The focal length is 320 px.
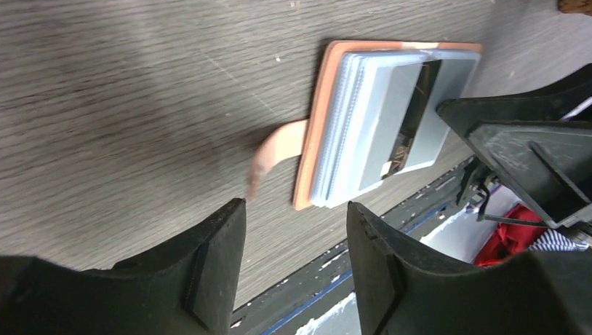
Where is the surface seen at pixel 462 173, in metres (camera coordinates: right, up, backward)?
(0.202, -0.008, -0.378)

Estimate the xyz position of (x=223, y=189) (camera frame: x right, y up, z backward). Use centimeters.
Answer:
(-3.6, -1.1, -16.0)

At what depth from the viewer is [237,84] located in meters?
0.13

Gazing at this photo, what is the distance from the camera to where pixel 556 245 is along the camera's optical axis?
0.69 metres

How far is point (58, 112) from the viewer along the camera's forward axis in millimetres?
100

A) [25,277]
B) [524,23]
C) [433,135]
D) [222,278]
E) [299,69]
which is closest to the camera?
[25,277]

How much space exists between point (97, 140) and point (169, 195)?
4.0cm

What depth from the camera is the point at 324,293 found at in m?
0.30

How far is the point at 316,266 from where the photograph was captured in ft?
0.89

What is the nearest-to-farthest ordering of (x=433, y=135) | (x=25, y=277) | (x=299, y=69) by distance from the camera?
(x=25, y=277) → (x=299, y=69) → (x=433, y=135)

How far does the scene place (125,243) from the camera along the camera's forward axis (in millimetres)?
141

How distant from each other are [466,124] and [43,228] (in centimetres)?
25.1

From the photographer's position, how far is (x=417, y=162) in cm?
25.2

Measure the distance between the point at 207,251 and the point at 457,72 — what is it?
210mm

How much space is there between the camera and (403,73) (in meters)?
0.17

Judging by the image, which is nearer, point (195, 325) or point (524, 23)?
point (195, 325)

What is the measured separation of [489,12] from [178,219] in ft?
0.82

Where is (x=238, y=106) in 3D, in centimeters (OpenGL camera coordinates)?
(-2.5, 2.7, -13.9)

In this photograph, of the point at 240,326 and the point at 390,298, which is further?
the point at 240,326

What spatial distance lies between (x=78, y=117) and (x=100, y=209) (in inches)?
1.57

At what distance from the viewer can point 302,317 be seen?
0.995 ft

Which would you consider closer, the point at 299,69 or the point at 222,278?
the point at 222,278

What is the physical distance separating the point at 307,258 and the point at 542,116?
8.10 inches
